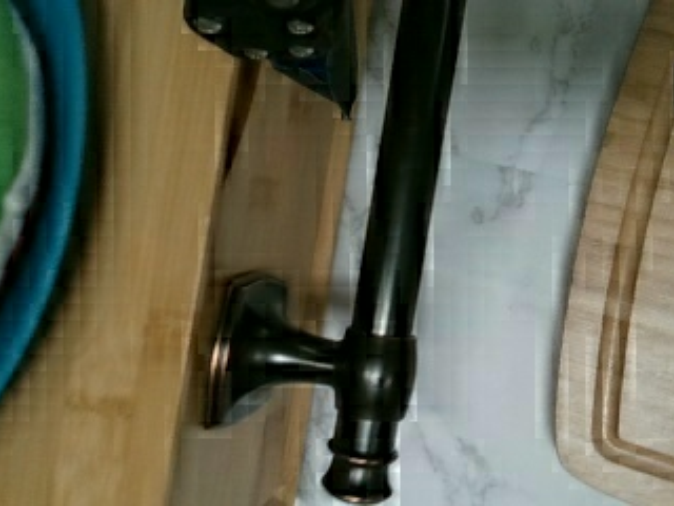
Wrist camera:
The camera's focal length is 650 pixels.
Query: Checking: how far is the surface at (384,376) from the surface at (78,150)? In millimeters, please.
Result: About 112 millimeters.
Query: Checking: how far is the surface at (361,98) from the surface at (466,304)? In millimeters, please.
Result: About 109 millimeters.
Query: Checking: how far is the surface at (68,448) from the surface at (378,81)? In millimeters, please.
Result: About 200 millimeters.
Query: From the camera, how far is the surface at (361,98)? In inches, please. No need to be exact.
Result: About 12 inches.
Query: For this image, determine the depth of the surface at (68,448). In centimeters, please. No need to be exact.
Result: About 20 centimeters.
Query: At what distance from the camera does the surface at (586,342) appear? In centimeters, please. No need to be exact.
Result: About 26 centimeters.
